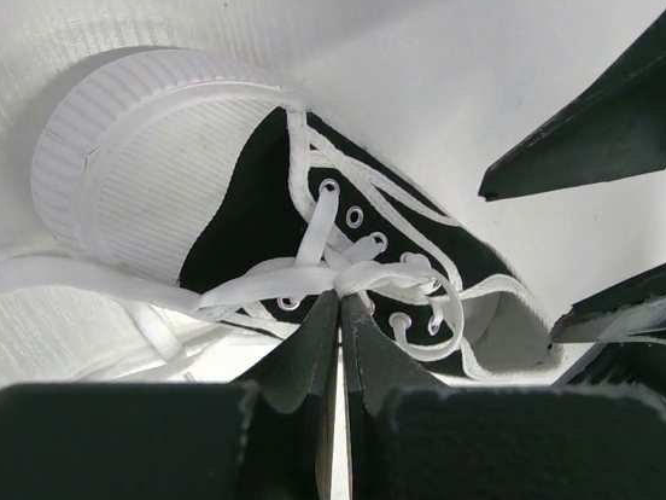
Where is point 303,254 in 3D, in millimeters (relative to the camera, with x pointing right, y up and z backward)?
(-10, -1, -167)

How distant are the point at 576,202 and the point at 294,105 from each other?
0.978 ft

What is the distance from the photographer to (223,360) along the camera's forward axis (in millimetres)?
224

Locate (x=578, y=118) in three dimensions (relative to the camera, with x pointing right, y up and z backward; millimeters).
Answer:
(73, 39, -138)

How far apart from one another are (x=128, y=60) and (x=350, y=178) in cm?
8.3

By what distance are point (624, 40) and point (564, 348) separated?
252mm

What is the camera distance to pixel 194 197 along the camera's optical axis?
0.151 m

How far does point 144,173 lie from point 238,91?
39mm

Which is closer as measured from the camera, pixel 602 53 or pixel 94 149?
pixel 94 149

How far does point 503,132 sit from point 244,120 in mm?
198

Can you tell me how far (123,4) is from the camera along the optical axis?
0.508 feet

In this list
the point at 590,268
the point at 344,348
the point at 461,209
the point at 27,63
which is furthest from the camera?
the point at 590,268

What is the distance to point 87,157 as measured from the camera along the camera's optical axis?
0.427ft

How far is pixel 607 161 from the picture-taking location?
156mm

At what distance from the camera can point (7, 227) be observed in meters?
0.157

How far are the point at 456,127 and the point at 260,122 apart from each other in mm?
149

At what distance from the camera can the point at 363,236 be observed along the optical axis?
185mm

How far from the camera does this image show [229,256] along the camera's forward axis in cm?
16.1

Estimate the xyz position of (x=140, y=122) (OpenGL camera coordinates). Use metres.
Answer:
(-0.055, 0.036, -0.135)

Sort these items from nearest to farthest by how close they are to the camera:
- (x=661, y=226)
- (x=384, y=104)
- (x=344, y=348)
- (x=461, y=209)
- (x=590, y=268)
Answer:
1. (x=344, y=348)
2. (x=384, y=104)
3. (x=461, y=209)
4. (x=590, y=268)
5. (x=661, y=226)

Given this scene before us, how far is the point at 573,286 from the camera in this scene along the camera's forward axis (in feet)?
1.395

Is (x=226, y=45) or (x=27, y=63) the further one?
(x=226, y=45)

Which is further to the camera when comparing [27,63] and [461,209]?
[461,209]
